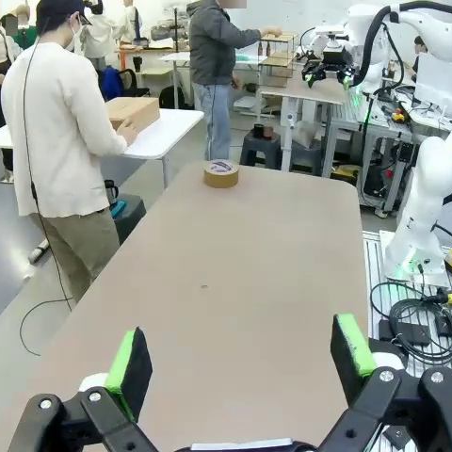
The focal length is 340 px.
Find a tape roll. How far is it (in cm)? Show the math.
Position in the image: (220, 171)
Opposite edges: (204, 174), (238, 174)
Apparent size = 238 − 204 = 34 px
Real size ≈ 10.5 cm
Depth = focal length × real size ÷ apparent size = 340 × 10.5 ÷ 34 = 105.0 cm
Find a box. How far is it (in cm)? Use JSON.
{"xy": [141, 108], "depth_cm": 141.9}
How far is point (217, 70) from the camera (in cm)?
208.5
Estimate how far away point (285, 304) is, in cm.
68.2
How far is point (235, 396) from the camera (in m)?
0.52
